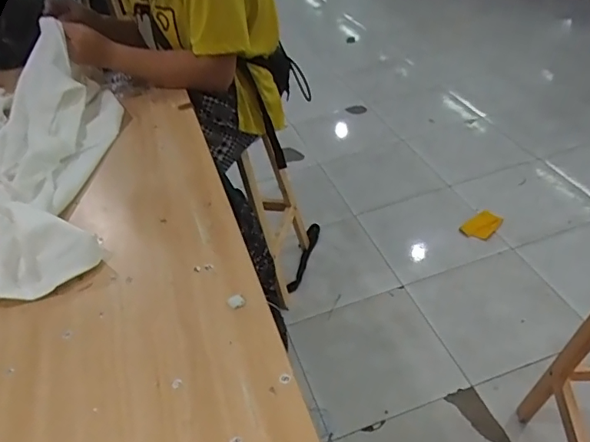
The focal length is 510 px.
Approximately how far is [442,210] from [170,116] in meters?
1.146

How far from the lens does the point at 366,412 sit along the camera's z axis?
128.1cm

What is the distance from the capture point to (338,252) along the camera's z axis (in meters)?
1.775

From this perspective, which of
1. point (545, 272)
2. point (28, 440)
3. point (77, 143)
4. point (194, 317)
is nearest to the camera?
point (28, 440)

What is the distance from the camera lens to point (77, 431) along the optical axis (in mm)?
470

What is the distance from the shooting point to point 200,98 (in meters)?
1.128

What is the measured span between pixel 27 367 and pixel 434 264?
1.313 meters

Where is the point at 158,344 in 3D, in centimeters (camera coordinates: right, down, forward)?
(-14.5, 13.3, 53.4)

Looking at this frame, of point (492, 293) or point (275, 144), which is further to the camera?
point (492, 293)

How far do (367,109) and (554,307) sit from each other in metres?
1.444

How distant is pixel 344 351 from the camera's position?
144.1cm

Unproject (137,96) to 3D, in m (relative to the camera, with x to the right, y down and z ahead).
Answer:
(-0.314, -0.248, 1.039)

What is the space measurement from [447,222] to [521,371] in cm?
61.2

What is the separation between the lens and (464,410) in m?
1.232

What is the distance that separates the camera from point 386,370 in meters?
1.384

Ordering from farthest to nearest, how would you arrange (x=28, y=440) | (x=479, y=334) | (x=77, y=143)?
(x=479, y=334) > (x=77, y=143) > (x=28, y=440)

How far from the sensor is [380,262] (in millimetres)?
1707

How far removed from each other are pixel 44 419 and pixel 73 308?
144 mm

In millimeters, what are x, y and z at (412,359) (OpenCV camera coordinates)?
(331, 392, 1394)

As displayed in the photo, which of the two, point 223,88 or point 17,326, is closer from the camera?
point 17,326

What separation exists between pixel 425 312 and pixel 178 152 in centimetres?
95.1

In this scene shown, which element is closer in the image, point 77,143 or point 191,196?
point 191,196

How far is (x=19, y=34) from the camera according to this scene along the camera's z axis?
53.39 inches
